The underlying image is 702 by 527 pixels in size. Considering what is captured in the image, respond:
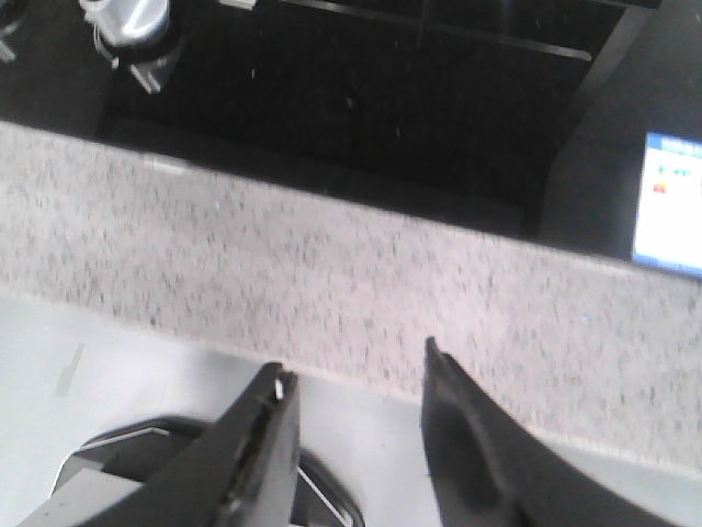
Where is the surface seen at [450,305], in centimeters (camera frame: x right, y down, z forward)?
(4.4, 2.5, 25.0)

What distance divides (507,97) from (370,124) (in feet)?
0.231

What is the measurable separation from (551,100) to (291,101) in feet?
0.430

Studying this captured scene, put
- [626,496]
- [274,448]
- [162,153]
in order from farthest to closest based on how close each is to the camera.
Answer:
[162,153] → [626,496] → [274,448]

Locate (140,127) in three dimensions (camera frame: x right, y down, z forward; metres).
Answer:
(-0.110, -0.064, 0.278)

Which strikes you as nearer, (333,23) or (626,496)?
(626,496)

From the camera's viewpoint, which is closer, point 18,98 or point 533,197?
point 533,197

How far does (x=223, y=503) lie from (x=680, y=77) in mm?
295

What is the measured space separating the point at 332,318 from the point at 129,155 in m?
0.136

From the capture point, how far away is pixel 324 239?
0.261 metres

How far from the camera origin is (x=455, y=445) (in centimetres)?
8.4

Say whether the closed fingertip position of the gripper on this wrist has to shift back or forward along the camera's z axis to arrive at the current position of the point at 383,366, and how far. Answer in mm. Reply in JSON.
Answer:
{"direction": "forward", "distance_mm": 126}

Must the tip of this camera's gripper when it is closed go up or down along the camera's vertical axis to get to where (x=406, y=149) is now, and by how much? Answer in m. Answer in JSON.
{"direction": "up", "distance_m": 0.083}

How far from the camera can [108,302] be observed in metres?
0.257

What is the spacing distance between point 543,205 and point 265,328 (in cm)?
14.3

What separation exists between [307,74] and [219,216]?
88 mm

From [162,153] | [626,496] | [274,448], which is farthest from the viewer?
[162,153]

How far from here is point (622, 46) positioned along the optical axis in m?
0.276

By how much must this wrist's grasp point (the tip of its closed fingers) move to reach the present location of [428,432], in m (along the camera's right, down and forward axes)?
(0.013, 0.002, -0.016)

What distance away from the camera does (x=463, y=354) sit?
243 millimetres

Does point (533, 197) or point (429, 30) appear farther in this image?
point (429, 30)

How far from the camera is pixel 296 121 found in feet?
0.900

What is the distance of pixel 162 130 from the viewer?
0.277 metres

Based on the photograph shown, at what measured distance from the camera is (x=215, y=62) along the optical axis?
28.7cm

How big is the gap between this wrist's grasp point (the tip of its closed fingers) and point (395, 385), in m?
0.128

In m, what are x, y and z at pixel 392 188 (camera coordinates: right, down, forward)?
(0.018, -0.031, 0.262)

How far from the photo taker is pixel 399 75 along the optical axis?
27.9 centimetres
